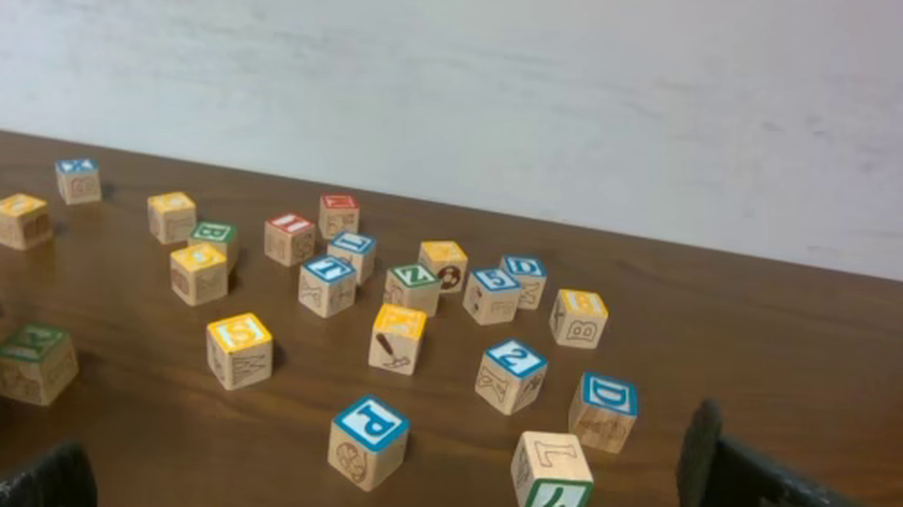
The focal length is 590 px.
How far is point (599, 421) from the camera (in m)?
0.333
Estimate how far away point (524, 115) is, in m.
0.572
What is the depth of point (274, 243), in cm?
47.2
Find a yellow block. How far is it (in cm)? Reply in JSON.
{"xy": [238, 333], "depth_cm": 34.6}
